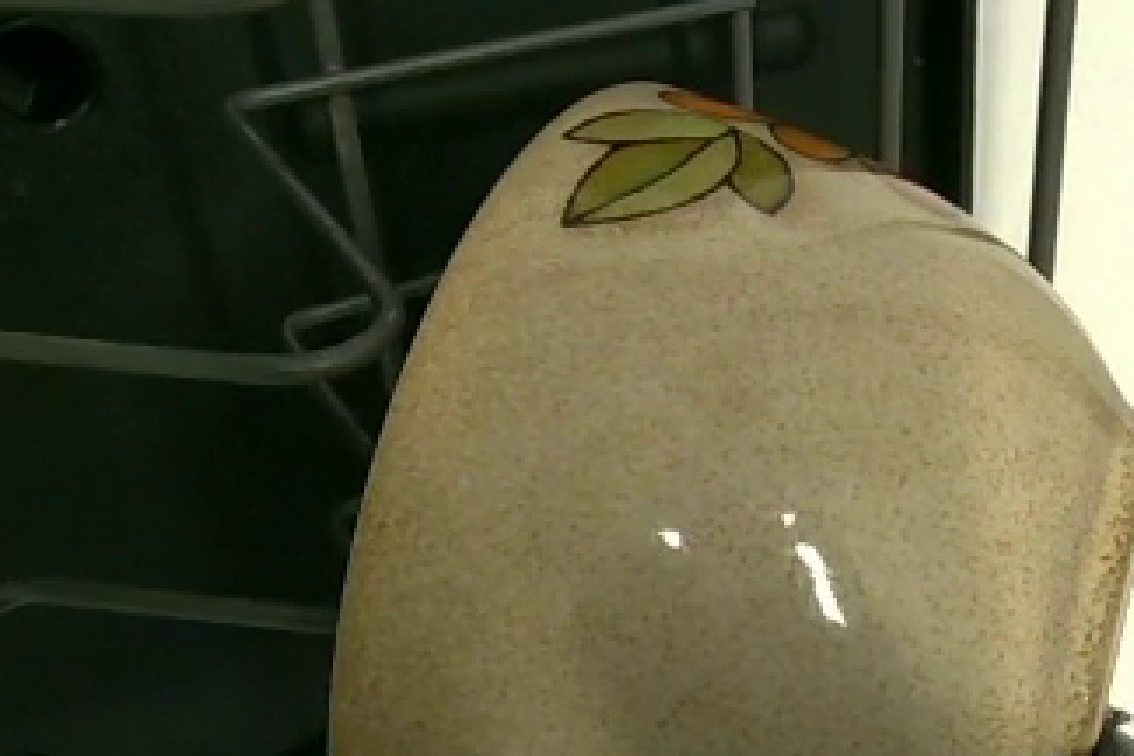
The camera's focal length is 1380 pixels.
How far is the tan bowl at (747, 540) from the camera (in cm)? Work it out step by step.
Physical size ≈ 6.8 cm
Edge pixels: (358, 524), (1108, 680)
Size in pixels = √((1108 − 358)² + (680 − 524)²) = 766 px
Distance = focal length × physical size / size in pixels = 1380 × 6.8 / 766 = 12.3 cm
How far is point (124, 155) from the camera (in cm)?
18.5
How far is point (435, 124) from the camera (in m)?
0.194
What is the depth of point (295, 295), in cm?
20.5
